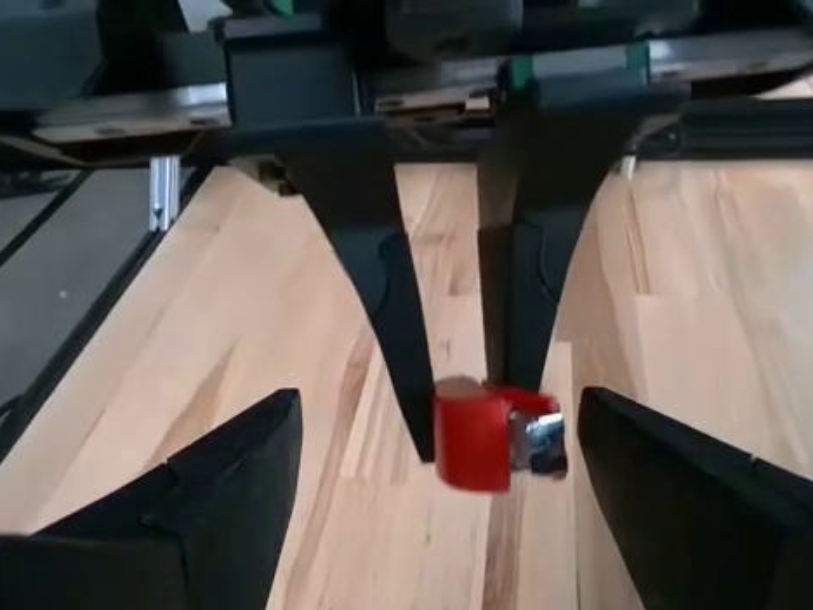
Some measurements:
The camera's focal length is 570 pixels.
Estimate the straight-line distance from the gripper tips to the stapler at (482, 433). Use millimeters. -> 9 mm
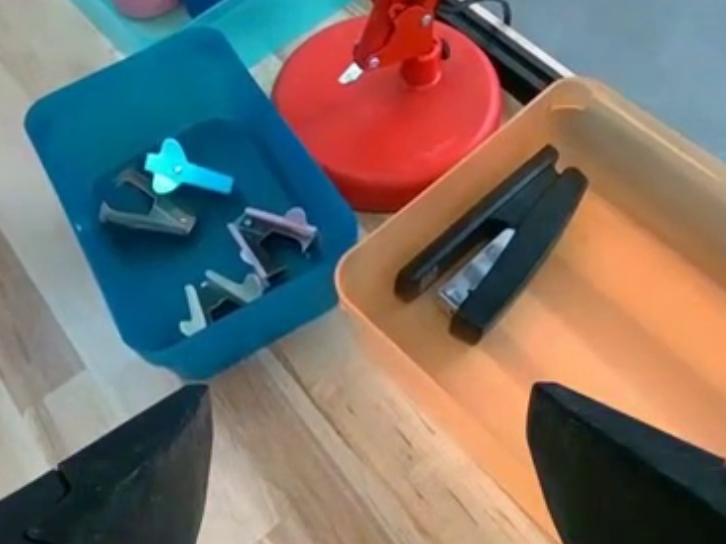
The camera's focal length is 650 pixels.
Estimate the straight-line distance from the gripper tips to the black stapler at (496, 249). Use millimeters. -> 256 mm
